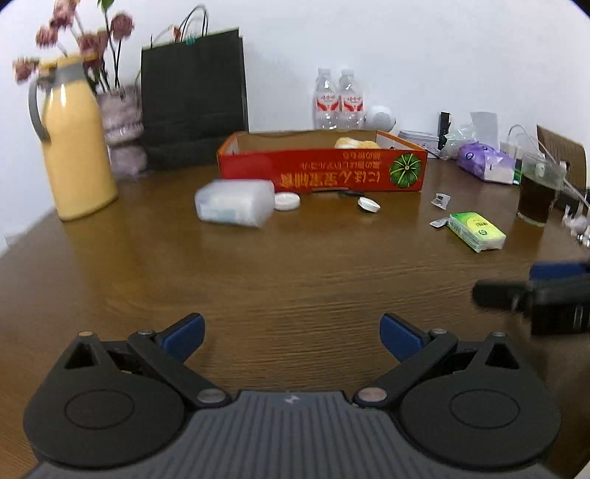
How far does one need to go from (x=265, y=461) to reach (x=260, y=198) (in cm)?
30.0

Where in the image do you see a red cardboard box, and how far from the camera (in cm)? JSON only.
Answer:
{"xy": [321, 171], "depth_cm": 39.2}

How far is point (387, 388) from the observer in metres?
0.062

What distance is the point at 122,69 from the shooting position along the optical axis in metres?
0.542

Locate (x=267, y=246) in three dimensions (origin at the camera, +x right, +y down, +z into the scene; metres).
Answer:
(-0.027, -0.002, 0.287)

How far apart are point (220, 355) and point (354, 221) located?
0.229 metres

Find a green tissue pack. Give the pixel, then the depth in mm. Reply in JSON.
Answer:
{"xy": [478, 231], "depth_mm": 264}

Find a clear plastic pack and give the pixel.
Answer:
(234, 203)

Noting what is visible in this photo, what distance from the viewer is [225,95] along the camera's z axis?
534 millimetres

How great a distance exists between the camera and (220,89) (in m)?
0.526

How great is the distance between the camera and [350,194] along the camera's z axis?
39.8cm

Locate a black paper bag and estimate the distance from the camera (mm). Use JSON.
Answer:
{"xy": [194, 100], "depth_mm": 533}

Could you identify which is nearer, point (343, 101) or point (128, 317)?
point (128, 317)

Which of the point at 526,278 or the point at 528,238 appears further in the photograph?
the point at 528,238

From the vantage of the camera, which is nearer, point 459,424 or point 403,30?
point 459,424

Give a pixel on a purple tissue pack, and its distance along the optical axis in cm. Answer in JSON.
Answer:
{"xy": [485, 162], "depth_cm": 48.0}

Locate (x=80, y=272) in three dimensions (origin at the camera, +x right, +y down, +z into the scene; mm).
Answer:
(-248, 29, 249)

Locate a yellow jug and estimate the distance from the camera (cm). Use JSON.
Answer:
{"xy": [76, 147], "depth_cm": 34.5}

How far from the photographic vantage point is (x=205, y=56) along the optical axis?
0.485 meters

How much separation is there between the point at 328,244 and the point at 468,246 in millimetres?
167

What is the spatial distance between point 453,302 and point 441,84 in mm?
747

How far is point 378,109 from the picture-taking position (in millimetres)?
623

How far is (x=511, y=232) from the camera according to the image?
0.995ft
